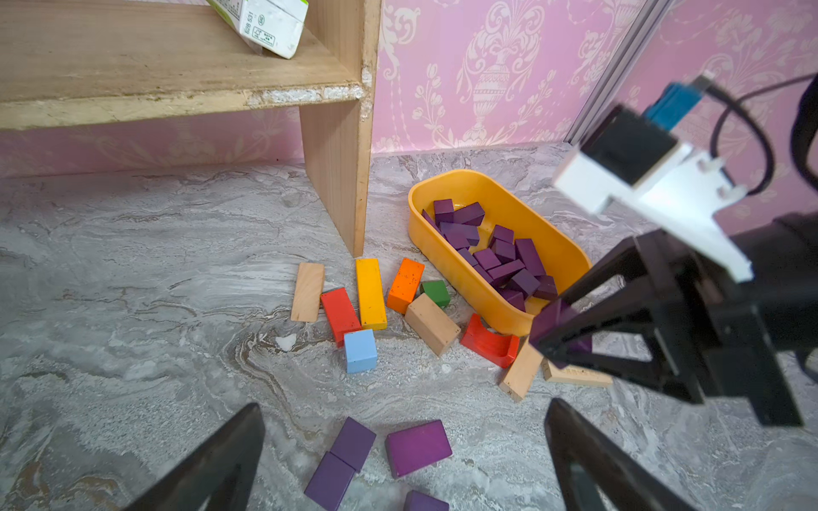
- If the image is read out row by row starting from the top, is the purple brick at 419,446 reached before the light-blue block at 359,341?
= no
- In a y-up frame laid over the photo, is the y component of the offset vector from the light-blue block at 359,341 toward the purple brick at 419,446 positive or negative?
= negative
